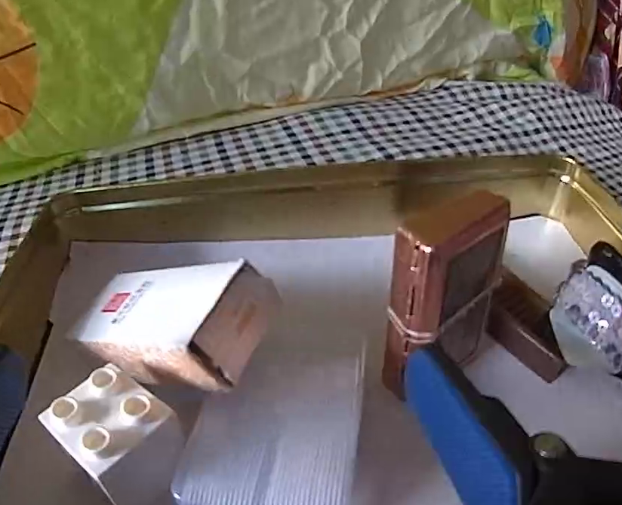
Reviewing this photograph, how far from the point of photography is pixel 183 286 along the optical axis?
0.506ft

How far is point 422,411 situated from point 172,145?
30.6 cm

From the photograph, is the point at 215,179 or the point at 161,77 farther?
the point at 161,77

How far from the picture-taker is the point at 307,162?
32.6 centimetres

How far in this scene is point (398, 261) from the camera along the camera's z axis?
14.2 cm

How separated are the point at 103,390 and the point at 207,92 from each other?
0.874 feet

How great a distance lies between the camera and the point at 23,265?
173 millimetres

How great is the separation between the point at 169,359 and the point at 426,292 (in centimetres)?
8.2

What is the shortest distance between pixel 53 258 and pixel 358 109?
0.911 feet

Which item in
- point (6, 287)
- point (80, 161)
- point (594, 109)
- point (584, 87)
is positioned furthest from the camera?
point (584, 87)

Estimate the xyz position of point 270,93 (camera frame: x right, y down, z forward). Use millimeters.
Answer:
(-30, -129, 360)

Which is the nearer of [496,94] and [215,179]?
[215,179]

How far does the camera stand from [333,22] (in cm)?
34.2

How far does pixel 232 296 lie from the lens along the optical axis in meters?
0.148

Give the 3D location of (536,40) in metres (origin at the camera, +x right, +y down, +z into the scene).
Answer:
(0.269, -0.228, 0.443)

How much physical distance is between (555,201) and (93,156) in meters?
0.331

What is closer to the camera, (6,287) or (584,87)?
(6,287)

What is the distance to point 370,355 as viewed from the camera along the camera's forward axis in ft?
0.634

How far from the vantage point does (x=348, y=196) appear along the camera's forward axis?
0.234 meters

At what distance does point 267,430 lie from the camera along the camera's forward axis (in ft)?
0.462

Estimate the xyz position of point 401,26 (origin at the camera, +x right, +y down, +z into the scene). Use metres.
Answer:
(0.089, -0.196, 0.372)

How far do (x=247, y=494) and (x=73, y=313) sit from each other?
5.18 inches

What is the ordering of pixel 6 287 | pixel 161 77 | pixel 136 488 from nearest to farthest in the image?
1. pixel 136 488
2. pixel 6 287
3. pixel 161 77
